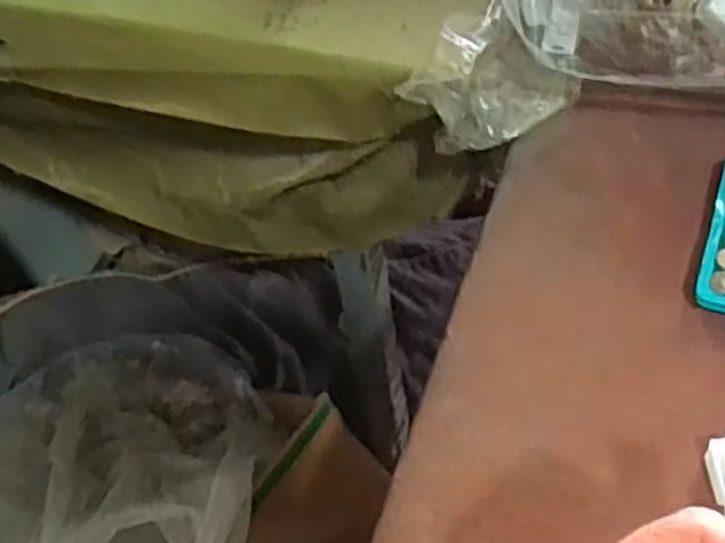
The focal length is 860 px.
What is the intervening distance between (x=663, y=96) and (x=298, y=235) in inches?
10.10

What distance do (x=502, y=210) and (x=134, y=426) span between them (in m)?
0.40

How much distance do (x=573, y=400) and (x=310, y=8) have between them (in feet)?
0.87

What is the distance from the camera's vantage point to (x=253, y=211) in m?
0.58

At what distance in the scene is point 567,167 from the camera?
45.7 cm

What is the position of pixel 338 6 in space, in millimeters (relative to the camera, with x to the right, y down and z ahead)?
(-12, -145, 488)

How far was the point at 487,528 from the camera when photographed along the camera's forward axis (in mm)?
330

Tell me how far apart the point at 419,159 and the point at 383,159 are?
0.02 metres

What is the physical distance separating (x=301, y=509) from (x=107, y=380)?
8.99 inches

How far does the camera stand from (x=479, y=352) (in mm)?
382

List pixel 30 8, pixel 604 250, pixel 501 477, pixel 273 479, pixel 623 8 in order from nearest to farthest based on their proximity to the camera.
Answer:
pixel 501 477 < pixel 604 250 < pixel 623 8 < pixel 30 8 < pixel 273 479

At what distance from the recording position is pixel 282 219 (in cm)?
59.7

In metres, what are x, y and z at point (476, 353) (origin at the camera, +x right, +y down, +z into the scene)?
(0.051, 0.037, 0.381)

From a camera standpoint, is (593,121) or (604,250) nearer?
(604,250)

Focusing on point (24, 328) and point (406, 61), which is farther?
point (24, 328)

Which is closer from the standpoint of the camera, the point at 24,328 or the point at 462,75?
the point at 462,75

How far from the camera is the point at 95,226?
117.8 cm

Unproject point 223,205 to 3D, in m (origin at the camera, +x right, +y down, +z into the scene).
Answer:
(-0.092, -0.044, 0.591)

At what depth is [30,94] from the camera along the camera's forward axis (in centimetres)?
62.1

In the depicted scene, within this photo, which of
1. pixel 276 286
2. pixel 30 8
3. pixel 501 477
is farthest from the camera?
pixel 276 286

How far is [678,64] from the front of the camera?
1.501 feet

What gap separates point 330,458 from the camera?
63.7 cm

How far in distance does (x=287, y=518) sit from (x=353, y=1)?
353mm
